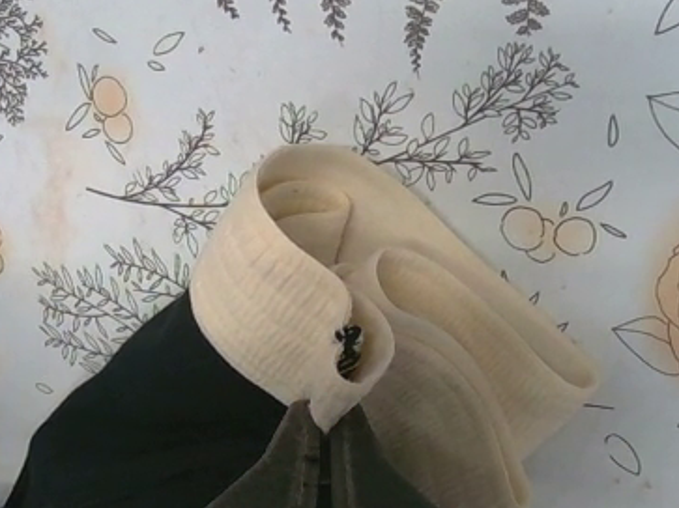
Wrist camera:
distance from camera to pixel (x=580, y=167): 148 mm
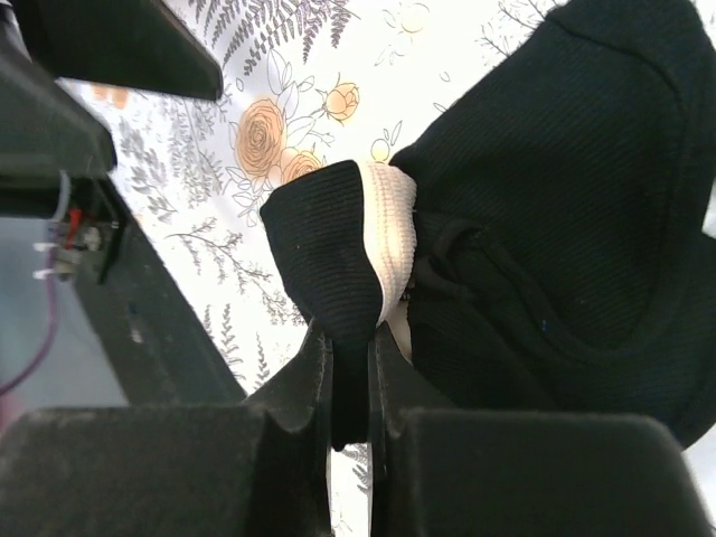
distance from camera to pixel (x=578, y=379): 125 mm
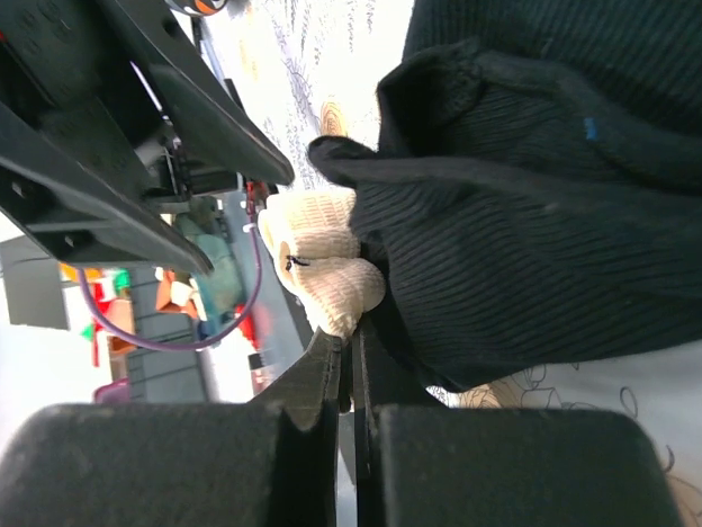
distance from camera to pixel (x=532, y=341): 89 mm
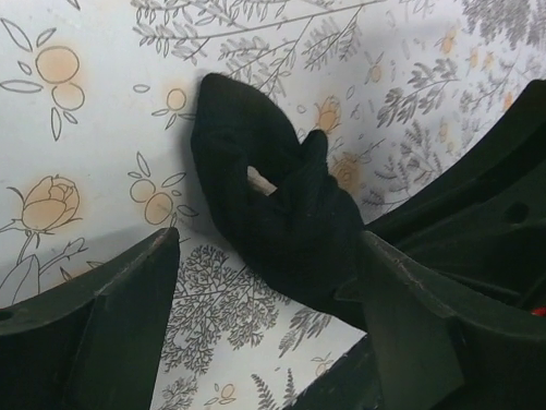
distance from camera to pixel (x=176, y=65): 157 mm
